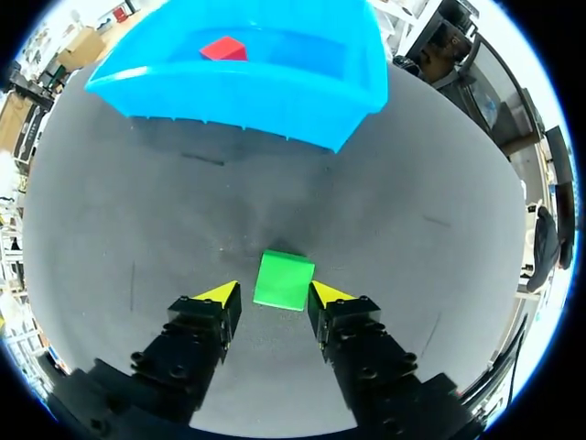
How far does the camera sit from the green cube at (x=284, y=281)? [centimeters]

Estimated at 9.9 centimeters.

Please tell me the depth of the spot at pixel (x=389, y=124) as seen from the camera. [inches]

Roughly 5.4 inches from the viewpoint.

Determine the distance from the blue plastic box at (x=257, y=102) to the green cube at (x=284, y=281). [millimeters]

Around 101 millimeters, point to point.

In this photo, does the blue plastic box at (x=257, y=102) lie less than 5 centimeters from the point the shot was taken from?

no

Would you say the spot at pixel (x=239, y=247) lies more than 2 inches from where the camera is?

yes

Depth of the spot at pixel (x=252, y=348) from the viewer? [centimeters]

Looks like 12.1 centimeters.

